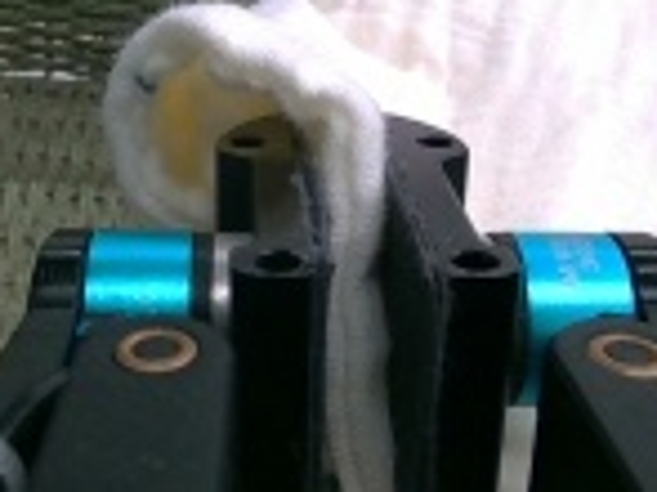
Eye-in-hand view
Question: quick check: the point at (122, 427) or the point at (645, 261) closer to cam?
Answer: point at (122, 427)

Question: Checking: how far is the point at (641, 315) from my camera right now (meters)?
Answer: 0.083

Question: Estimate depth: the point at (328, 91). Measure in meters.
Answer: 0.103

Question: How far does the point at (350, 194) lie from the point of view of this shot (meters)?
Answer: 0.099

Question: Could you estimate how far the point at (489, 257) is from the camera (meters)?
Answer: 0.084

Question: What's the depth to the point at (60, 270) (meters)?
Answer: 0.083

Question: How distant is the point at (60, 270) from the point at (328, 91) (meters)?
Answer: 0.036

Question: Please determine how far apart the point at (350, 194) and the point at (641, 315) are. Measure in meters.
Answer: 0.030

